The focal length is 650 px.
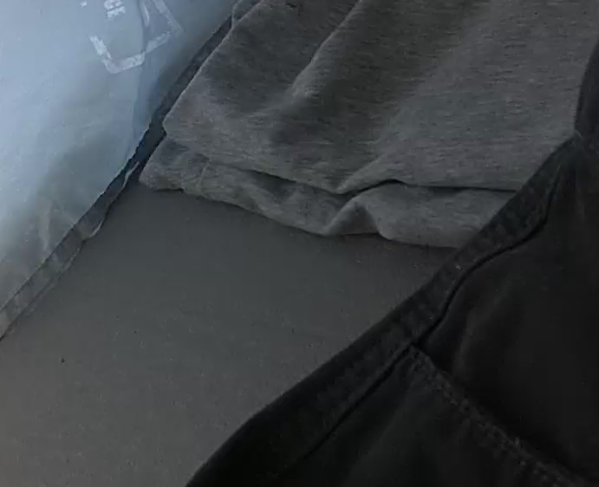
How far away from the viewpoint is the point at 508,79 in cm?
20.5

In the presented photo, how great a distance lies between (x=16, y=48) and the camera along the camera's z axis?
300mm

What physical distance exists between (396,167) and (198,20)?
0.691ft

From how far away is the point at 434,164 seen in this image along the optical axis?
0.677 ft

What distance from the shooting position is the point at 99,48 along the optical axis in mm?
330

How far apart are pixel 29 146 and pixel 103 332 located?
115 mm

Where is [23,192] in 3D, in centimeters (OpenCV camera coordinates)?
(-14.2, -3.1, 31.9)

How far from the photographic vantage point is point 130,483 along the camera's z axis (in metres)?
0.210

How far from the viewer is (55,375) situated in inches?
10.52

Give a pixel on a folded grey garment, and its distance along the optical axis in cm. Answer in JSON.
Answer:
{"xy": [445, 59], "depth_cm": 23.1}

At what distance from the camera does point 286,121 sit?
0.244 metres

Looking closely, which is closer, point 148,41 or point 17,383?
point 17,383

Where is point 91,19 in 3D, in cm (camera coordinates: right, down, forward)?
(-10.4, -12.6, 32.3)

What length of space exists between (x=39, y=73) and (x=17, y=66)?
0.041 ft

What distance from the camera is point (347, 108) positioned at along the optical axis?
0.243 metres

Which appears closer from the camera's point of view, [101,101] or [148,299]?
[148,299]

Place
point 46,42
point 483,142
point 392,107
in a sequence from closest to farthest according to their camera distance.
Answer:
point 483,142
point 392,107
point 46,42

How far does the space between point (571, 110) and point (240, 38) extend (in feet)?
0.503
